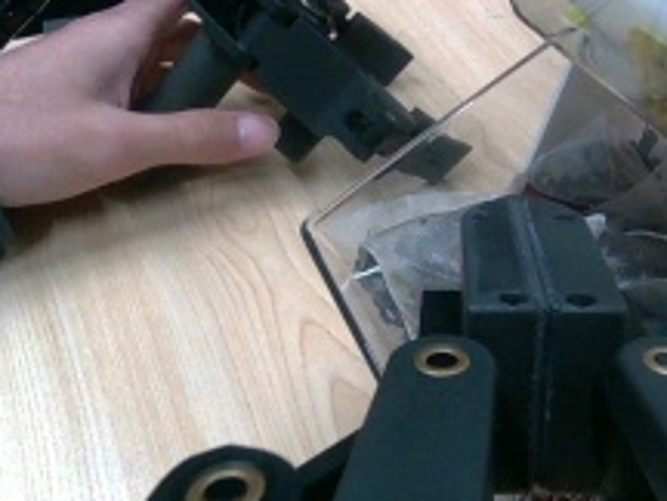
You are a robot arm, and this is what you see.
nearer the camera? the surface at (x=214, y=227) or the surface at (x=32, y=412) surface at (x=32, y=412)
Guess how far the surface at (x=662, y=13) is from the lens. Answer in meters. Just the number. 0.098
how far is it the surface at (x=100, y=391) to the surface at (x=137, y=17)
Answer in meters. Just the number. 0.144
